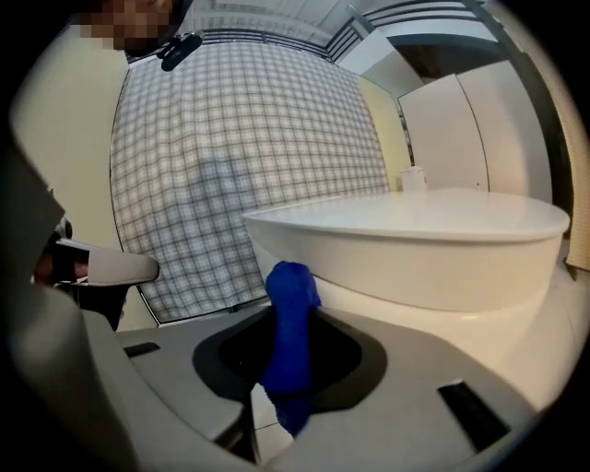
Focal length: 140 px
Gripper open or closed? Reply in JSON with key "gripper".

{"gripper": "closed"}

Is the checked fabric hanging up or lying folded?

Hanging up

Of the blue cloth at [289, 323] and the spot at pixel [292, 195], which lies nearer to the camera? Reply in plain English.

Comparing the blue cloth at [289, 323] with the spot at pixel [292, 195], the nearer to the camera is the blue cloth at [289, 323].

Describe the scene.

A fisheye view shows a grey gripper with black pads and a bunched piece of blue fabric between its jaws. Beyond it are a white table with a rounded edge, a large checked sheet of fabric hanging like a curtain, and white cabinets on the right. Part of a person with a blurred-out face shows at the top left.

